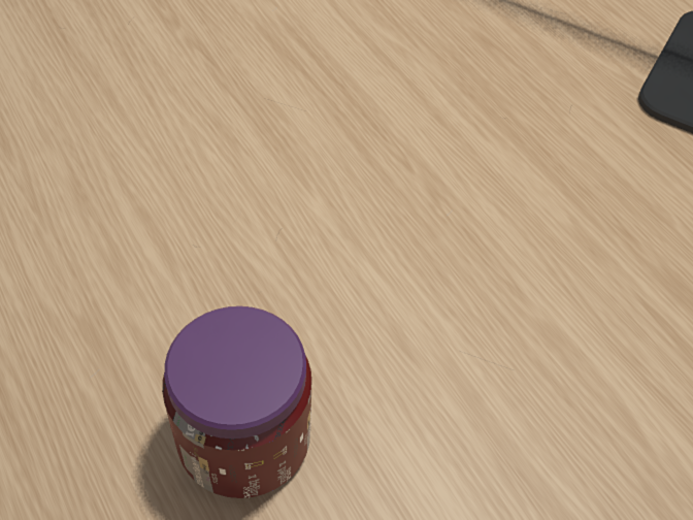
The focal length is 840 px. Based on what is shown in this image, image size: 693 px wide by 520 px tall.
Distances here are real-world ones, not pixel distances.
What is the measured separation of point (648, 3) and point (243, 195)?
18.48 inches

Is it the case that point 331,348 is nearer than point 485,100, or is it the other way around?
point 331,348

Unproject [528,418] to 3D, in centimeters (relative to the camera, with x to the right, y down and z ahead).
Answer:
(12.1, 10.5, 55.5)

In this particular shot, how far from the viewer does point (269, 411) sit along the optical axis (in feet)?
1.46

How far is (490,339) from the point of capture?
0.59 meters

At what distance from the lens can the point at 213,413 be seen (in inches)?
17.40

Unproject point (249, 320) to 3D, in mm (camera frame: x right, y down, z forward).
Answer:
(-56, 34, 478)

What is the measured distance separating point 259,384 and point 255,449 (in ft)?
0.12

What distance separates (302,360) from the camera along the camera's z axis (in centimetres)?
46.4

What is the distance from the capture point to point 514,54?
0.78 meters

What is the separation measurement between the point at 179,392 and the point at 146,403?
4.35 inches

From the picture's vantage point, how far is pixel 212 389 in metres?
0.45

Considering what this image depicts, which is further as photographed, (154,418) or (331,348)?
(331,348)

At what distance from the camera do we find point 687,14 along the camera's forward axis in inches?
31.99

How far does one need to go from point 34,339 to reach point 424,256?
28.5 centimetres

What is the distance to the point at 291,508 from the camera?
0.51 m
